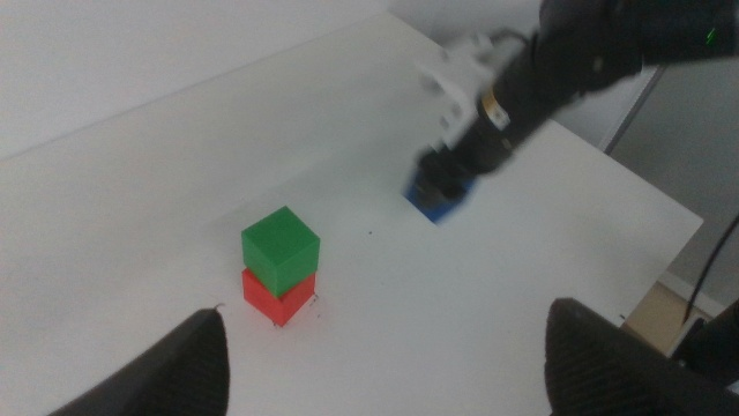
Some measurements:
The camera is nineteen inches above the table.
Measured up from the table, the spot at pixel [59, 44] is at five inches.
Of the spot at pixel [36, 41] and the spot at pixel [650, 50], the spot at pixel [650, 50] is higher.
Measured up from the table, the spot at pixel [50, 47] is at five inches.
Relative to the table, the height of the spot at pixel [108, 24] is five inches.
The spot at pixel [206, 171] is zero inches above the table.
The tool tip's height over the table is fifteen inches.
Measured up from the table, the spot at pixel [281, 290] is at three inches.
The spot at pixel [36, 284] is zero inches above the table.
